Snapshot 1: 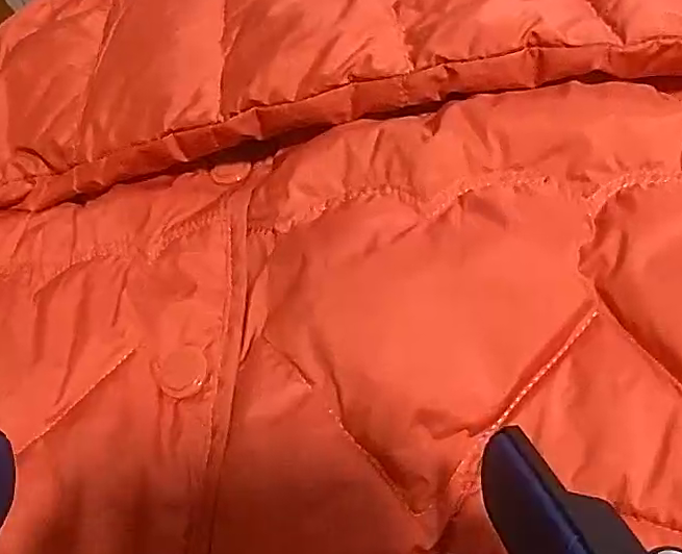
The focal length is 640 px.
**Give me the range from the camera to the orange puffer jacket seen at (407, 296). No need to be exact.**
Roughly 171 mm from the viewpoint.

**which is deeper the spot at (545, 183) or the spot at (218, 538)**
I think the spot at (545, 183).

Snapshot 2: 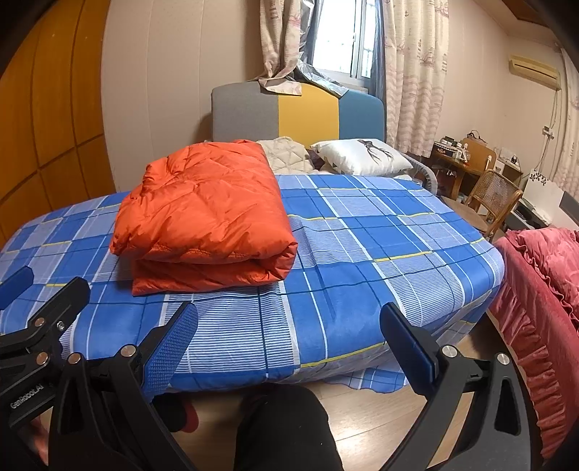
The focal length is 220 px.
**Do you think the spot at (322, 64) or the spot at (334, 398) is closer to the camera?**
The spot at (334, 398), by the look of it.

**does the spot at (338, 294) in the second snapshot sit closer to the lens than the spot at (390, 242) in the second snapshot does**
Yes

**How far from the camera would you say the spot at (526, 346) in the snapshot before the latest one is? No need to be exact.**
It's roughly 161 mm from the lens.

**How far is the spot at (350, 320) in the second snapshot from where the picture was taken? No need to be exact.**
Roughly 295 mm from the viewpoint.

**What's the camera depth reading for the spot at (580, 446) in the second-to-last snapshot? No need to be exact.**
Estimated at 146 mm.

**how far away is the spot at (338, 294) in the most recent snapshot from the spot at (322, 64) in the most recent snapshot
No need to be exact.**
Around 1749 mm.

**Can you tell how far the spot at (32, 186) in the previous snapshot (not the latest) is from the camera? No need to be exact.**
Estimated at 263 mm.

